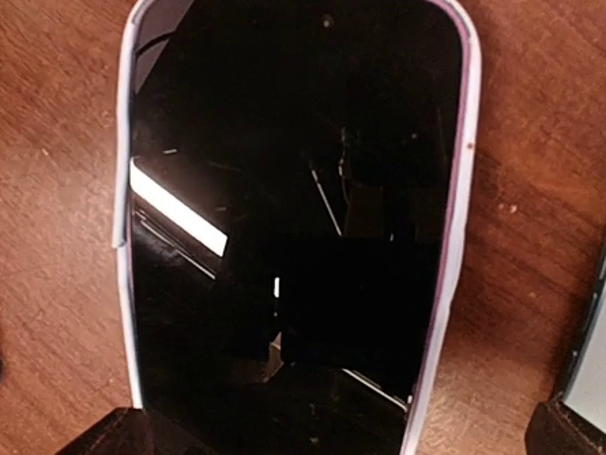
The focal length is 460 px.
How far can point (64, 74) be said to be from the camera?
10.7 cm

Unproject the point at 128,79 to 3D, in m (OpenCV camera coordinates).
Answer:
(-0.038, -0.031, 0.092)

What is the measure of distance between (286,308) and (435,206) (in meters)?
0.04

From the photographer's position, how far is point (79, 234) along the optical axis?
118 millimetres

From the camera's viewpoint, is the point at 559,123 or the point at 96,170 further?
the point at 96,170

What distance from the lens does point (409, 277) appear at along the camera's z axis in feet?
0.31

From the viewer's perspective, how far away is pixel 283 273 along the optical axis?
0.322 ft

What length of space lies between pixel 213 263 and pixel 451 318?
0.06 metres

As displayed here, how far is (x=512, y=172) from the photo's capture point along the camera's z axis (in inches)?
3.82

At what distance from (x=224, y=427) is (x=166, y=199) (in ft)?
0.20

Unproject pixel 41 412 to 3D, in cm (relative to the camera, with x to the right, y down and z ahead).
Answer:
(-9.4, 6.7, 14.0)

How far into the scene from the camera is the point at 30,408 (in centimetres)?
14.1

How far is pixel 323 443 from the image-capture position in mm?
108

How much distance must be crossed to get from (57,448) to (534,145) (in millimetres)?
184

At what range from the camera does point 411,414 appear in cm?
10.2

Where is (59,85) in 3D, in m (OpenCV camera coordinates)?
(-0.066, -0.037, 0.108)

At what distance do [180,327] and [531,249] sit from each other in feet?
0.28

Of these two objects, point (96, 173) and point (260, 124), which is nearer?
point (260, 124)

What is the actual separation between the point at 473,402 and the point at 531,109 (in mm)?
77

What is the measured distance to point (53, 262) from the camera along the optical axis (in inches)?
4.80

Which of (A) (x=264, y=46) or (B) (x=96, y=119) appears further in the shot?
(B) (x=96, y=119)
